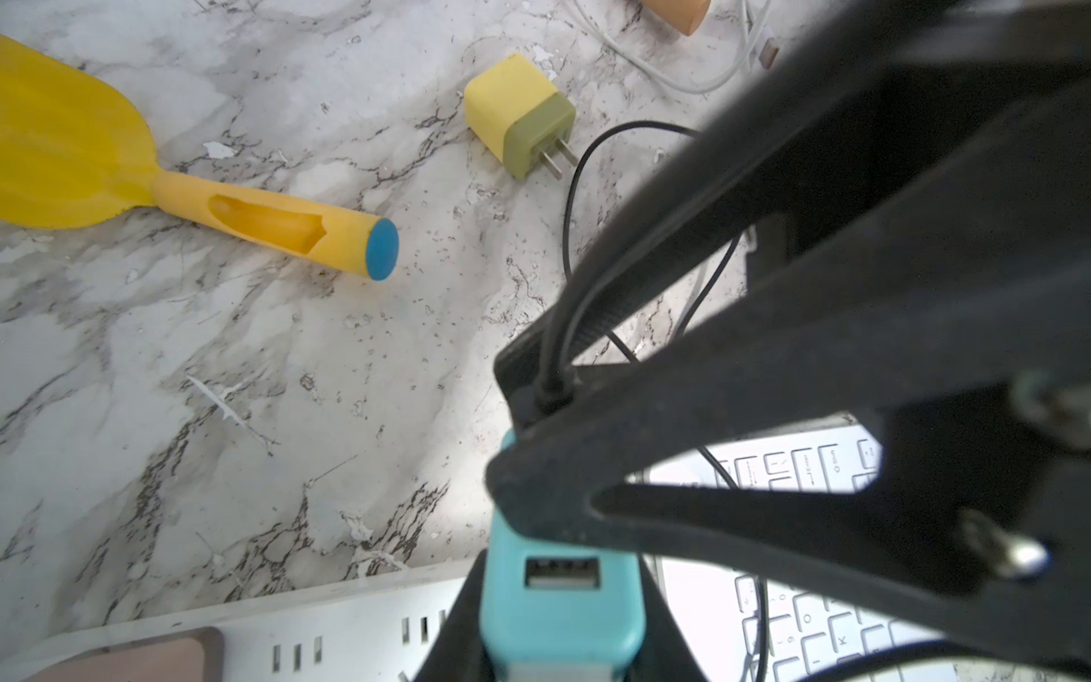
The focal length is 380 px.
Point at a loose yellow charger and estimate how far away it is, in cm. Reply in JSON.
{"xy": [519, 112], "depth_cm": 19.3}
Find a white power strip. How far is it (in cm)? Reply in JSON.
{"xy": [355, 624], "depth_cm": 13.9}
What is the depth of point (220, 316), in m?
0.172
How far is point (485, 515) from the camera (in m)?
0.174
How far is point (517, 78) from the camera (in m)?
0.198
